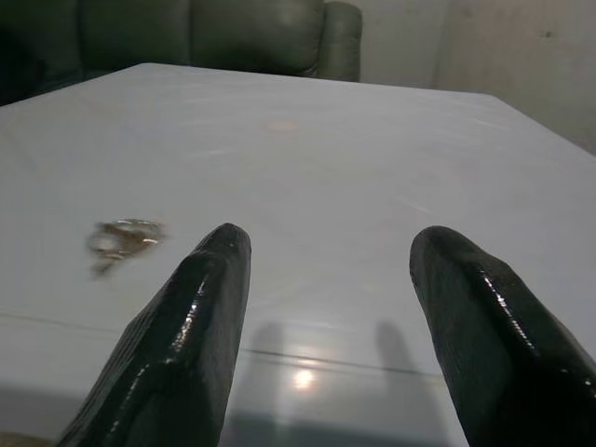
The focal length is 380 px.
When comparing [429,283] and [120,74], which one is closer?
[429,283]

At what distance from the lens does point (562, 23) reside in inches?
31.11

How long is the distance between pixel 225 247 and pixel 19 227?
25.1 cm

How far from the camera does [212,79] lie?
821 mm

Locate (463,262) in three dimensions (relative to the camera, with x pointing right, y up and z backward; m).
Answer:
(0.034, -0.009, -0.078)

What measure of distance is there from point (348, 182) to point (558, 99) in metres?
0.684

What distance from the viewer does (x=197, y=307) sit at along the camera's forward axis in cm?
6.5

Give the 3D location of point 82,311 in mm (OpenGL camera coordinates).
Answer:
(-114, -49, -202)

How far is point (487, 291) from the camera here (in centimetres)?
6.9

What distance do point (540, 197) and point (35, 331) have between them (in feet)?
1.327

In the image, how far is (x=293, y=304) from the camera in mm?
212

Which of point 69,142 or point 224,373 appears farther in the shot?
point 69,142

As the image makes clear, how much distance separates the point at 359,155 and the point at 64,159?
1.001 ft

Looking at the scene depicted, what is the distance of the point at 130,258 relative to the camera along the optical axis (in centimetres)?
24.0

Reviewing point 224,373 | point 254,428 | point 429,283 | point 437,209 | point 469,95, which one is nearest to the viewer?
point 224,373

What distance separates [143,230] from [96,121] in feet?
0.969

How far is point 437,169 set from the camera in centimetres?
40.5

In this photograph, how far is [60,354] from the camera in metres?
0.178

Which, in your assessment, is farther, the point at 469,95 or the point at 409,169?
the point at 469,95

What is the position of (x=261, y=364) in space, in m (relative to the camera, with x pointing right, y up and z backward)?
(-0.017, -0.068, -0.178)

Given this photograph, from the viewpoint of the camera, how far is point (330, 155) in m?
0.424

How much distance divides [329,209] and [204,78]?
2.078 feet

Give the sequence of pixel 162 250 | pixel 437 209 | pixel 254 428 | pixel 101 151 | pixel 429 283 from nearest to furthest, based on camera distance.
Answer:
pixel 429 283 → pixel 254 428 → pixel 162 250 → pixel 437 209 → pixel 101 151
